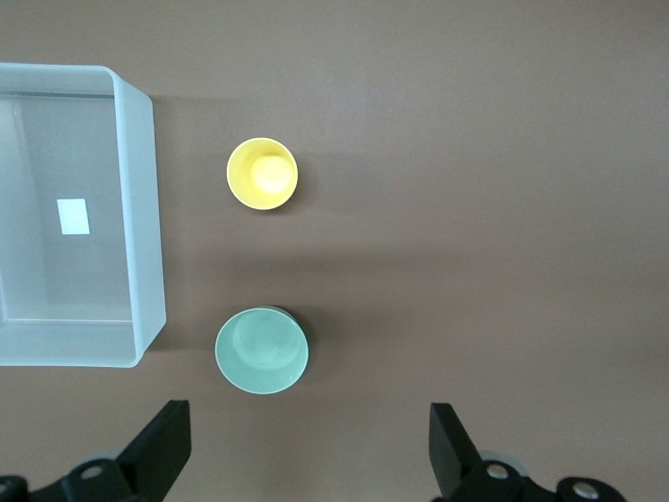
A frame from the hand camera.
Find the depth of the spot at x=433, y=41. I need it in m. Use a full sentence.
The spot at x=433, y=41 appears at a camera distance of 0.490 meters.
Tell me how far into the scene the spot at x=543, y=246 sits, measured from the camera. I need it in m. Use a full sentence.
The camera is separated from the spot at x=543, y=246 by 0.547 meters.
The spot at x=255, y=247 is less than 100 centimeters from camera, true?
Yes.
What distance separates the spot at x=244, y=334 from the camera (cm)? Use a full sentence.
From where the picture was taken, the spot at x=244, y=334 is about 56.7 centimeters away.
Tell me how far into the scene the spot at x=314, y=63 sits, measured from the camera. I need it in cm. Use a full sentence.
Measured from the camera, the spot at x=314, y=63 is 49.2 centimeters away.
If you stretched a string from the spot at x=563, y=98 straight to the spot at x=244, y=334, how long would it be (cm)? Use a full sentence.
The spot at x=244, y=334 lies at a distance from the spot at x=563, y=98 of about 52.2 centimeters.
